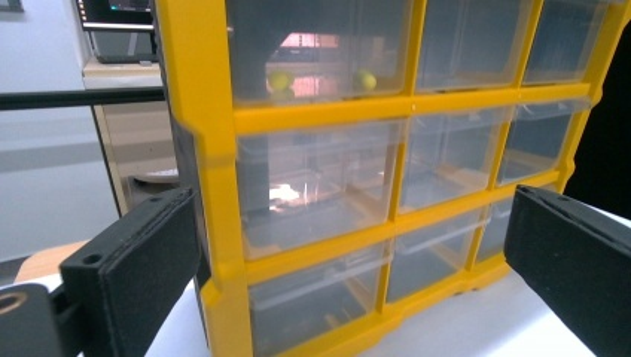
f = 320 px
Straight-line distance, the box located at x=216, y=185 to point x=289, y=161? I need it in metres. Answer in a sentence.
The real-world distance between the box located at x=216, y=185 and point x=289, y=161 is approximately 0.046 m.

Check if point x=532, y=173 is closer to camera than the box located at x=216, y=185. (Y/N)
N

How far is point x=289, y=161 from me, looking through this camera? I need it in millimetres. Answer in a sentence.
The estimated depth of point x=289, y=161 from the camera is 188 mm.

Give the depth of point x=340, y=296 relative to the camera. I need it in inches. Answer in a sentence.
The distance from the camera to point x=340, y=296 is 10.3 in.

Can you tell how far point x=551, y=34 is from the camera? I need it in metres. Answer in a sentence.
Measured from the camera, point x=551, y=34 is 0.273 m away.

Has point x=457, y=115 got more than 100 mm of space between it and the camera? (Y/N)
Y

